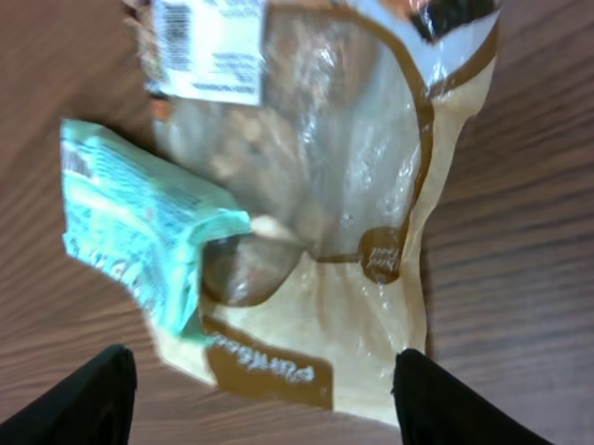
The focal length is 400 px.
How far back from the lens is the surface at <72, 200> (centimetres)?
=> 20.0
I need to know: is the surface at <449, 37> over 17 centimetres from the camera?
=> No.
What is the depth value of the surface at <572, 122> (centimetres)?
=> 14.3
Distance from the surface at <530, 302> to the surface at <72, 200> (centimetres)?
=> 21.8
